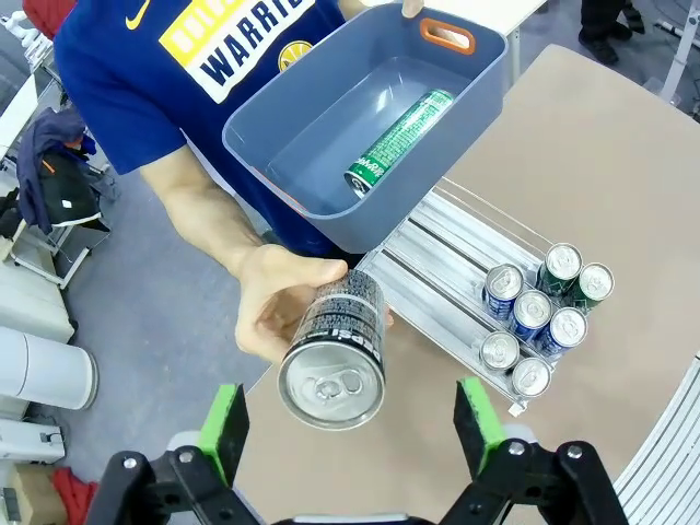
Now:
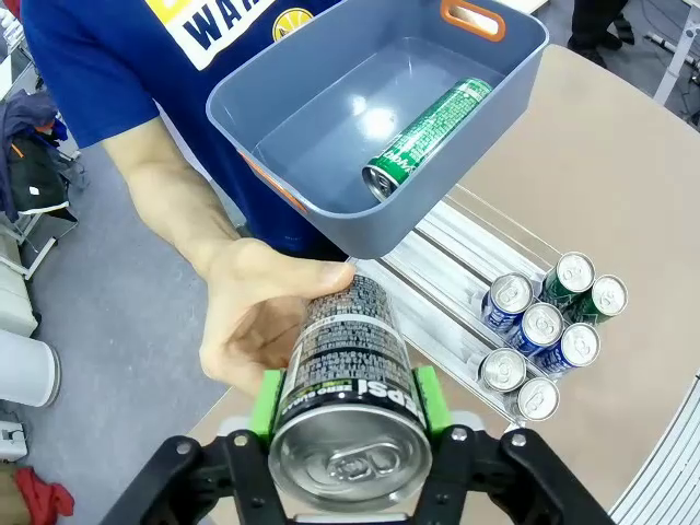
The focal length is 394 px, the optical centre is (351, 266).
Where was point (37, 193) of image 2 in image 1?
[70, 205]
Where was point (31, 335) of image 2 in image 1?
[68, 341]
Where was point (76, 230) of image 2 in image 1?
[108, 239]
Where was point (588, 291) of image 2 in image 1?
[577, 278]
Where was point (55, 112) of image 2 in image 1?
[83, 127]
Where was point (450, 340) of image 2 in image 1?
[454, 326]
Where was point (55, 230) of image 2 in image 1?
[88, 240]
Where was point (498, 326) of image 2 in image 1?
[497, 313]
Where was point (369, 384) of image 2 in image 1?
[340, 331]
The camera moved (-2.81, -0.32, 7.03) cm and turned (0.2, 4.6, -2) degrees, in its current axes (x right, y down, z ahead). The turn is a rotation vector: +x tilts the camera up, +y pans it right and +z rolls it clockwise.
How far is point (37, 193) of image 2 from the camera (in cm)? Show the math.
Same point in image 1: (70, 205)
Lens distortion: too large to triangulate
Estimated depth ≈ 163.5 cm
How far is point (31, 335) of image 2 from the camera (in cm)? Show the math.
Same point in image 1: (68, 341)
Lens distortion: too large to triangulate
Estimated depth ≈ 187.8 cm
